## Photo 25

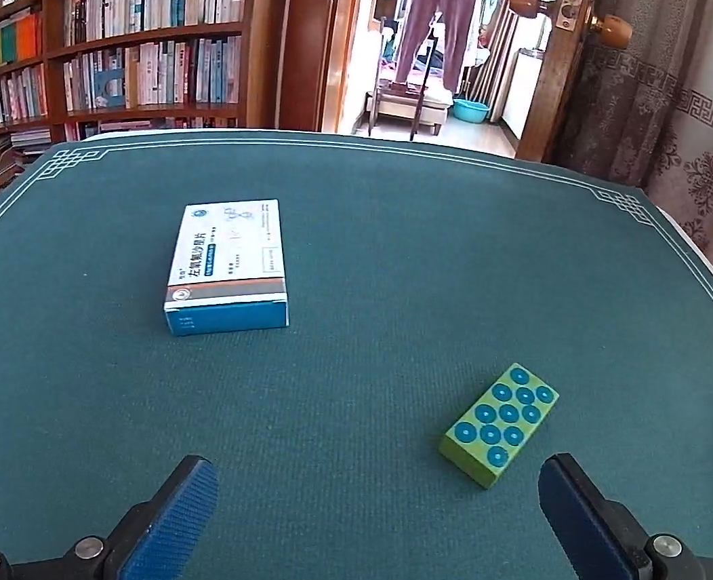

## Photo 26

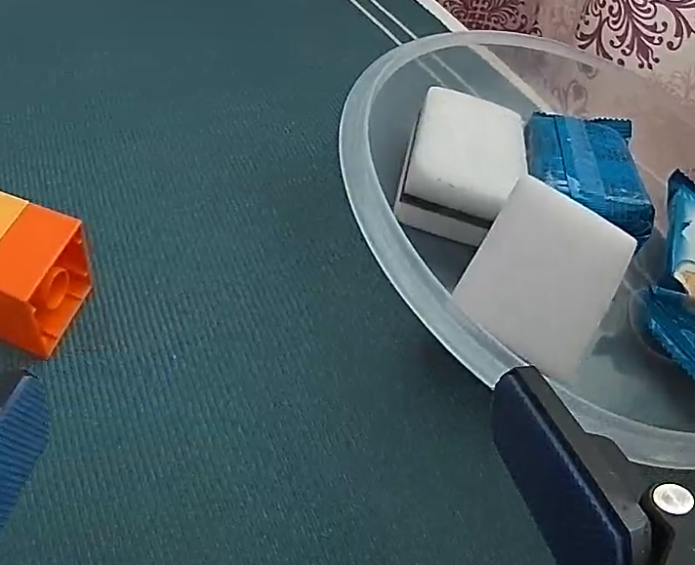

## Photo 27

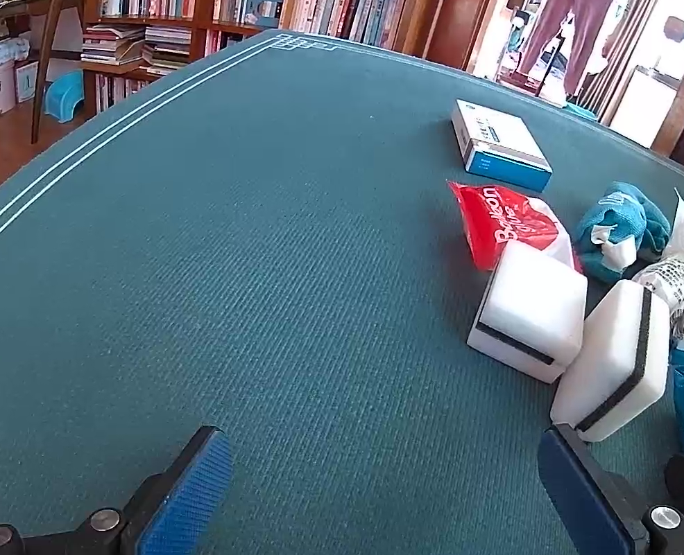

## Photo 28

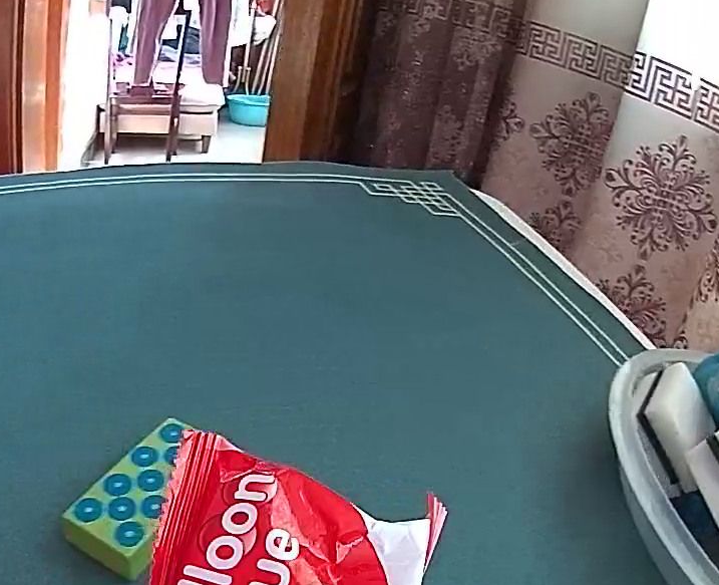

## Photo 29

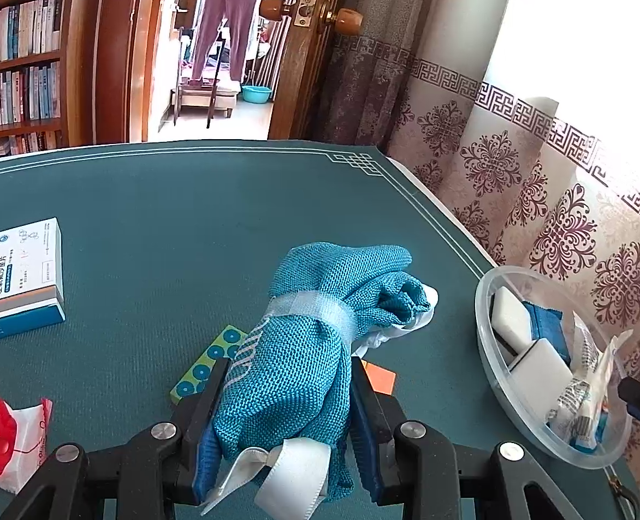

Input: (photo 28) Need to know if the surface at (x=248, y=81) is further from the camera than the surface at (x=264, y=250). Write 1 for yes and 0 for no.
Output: 1
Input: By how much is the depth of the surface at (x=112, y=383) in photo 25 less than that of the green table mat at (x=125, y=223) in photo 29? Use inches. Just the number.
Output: 3.5
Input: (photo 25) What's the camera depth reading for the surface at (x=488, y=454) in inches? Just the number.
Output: 6.0
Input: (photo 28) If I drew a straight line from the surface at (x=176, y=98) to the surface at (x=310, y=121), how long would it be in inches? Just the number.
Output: 96.0
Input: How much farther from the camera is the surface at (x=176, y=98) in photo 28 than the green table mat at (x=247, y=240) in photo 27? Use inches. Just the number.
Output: 102.9
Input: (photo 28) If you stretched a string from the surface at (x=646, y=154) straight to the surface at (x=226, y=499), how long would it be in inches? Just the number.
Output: 24.0
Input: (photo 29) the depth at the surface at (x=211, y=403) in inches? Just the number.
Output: 3.3
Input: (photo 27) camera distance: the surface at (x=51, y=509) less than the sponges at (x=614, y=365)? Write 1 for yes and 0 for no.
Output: 1
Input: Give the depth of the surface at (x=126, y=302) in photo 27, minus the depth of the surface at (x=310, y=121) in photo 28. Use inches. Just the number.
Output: -18.9
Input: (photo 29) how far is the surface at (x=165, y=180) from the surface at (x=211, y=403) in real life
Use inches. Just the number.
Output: 12.1
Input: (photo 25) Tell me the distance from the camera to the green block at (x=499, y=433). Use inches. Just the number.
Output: 6.3
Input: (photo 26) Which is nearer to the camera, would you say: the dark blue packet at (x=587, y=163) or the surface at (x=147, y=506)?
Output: surface at (x=147, y=506)
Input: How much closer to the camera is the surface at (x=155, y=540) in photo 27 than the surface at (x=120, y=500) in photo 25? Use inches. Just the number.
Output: 2.7
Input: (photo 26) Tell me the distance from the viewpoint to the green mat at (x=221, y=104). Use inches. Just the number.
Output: 9.9
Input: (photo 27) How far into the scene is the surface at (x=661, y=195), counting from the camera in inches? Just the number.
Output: 14.2
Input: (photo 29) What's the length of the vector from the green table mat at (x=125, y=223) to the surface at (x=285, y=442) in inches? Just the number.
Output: 10.3
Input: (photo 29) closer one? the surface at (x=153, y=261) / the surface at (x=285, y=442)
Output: surface at (x=285, y=442)
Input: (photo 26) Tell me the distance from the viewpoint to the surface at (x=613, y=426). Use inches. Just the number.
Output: 5.8
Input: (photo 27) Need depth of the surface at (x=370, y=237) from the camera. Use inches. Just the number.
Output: 8.5
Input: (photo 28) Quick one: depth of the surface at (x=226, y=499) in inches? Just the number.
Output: 4.5
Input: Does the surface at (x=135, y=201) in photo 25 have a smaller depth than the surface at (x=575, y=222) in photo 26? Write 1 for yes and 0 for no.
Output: 0
